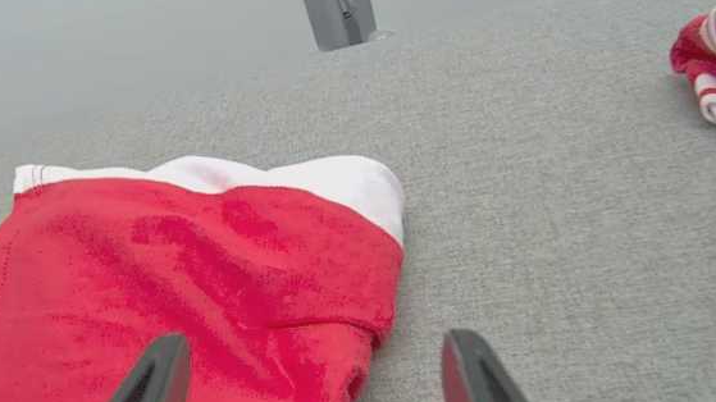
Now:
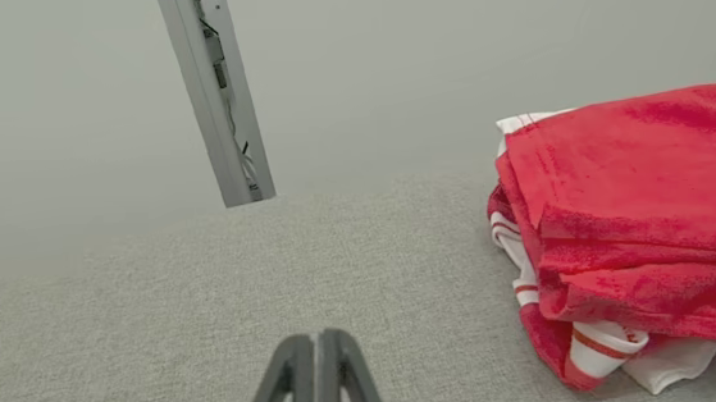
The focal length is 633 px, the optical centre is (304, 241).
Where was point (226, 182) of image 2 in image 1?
[315, 9]
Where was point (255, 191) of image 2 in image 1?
[350, 19]
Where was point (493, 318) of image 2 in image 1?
[711, 226]
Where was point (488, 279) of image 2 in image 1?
[698, 165]
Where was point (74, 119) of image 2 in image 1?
out of view
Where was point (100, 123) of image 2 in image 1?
out of view
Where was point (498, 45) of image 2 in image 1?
out of view
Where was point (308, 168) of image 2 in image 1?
out of view
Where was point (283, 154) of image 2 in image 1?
out of view
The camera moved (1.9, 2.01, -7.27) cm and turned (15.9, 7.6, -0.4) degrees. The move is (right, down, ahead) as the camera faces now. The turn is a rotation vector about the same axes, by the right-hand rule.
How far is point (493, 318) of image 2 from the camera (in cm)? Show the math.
Same point in image 1: (711, 226)
Lens distortion: small
With the camera's turn undone = (711, 226) rotated by (-15.9, -7.6, 0.4) degrees = (611, 402)
Disparity in x = 611 − 493 = 118 px
Pixels from centre = 611 − 304 = 307 px
Depth = (focal length × move right − pixels from centre × move ahead) ÷ disparity = (633 × 1.9 − 307 × (-7.27)) ÷ 118 = (1202.7 − (-2231.89)) ÷ 118 = 3434.59 ÷ 118 = 29.1 cm
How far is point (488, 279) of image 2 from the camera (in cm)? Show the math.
Same point in image 1: (698, 165)
Lens distortion: small
With the camera's turn undone = (698, 165) rotated by (-15.9, -7.6, 0.4) degrees = (591, 344)
Disparity in x = 591 − 488 = 103 px
Pixels from centre = 591 − 304 = 287 px
Depth = (focal length × move right − pixels from centre × move ahead) ÷ disparity = (633 × 1.9 − 287 × (-7.27)) ÷ 103 = (1202.7 − (-2086.49)) ÷ 103 = 3289.19 ÷ 103 = 31.9 cm
